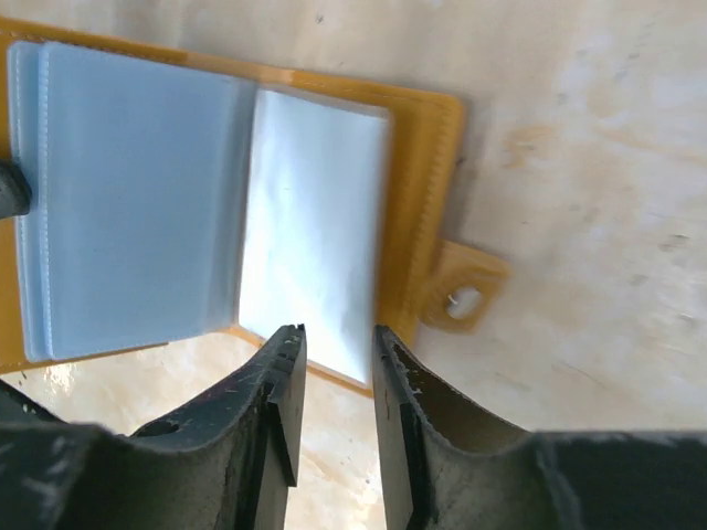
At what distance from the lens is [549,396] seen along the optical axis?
0.153m

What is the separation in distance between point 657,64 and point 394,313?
101 millimetres

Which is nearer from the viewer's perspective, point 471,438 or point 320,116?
point 471,438

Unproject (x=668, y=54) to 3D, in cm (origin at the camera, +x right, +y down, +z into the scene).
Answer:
(8.0, -5.3, 12.1)

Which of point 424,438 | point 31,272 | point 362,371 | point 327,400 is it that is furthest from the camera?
point 327,400

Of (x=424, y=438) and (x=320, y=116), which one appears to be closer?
(x=424, y=438)

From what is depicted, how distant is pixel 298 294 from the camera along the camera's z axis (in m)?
0.162

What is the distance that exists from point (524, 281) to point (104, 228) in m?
0.128

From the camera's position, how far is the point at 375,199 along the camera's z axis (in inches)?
5.59

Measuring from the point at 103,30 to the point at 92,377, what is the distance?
0.164 m

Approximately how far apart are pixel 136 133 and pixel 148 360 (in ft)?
0.405

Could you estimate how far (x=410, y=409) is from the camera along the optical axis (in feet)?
0.270

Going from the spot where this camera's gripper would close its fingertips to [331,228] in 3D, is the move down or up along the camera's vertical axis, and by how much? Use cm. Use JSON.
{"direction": "up", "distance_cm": 3.3}

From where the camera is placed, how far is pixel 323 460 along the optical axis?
0.641ft

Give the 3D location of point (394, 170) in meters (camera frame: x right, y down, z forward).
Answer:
(0.013, -0.030, 0.150)

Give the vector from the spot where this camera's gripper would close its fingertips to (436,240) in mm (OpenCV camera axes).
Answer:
(32, -29, 5)

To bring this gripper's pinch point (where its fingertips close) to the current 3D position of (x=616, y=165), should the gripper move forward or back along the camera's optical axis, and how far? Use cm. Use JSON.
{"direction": "back", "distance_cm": 1.8}

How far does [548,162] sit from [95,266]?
5.41 inches

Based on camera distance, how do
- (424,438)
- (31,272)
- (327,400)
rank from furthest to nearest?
(327,400)
(31,272)
(424,438)

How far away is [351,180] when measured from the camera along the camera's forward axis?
14.1cm

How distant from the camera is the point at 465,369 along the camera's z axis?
0.531 feet

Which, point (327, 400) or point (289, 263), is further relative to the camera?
point (327, 400)

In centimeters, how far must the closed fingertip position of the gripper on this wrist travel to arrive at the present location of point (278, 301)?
2.8

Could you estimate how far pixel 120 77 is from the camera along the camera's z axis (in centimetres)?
13.1

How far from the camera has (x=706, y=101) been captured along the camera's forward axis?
0.120 m

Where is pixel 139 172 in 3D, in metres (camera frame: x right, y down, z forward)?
(-0.064, -0.027, 0.141)

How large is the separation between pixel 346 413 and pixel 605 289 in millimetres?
103
